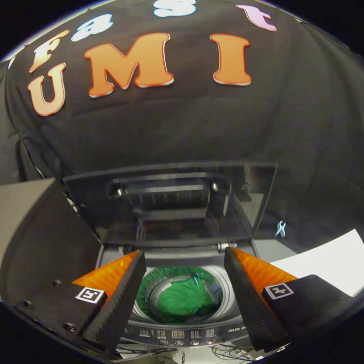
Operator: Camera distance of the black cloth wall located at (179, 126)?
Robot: 67.5 cm
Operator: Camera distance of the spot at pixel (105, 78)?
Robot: 51.4 cm
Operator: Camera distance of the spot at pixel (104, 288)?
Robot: 7.5 cm
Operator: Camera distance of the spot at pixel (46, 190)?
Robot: 24.0 cm
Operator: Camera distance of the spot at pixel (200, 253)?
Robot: 38.7 cm
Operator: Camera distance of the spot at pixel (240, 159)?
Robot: 76.2 cm
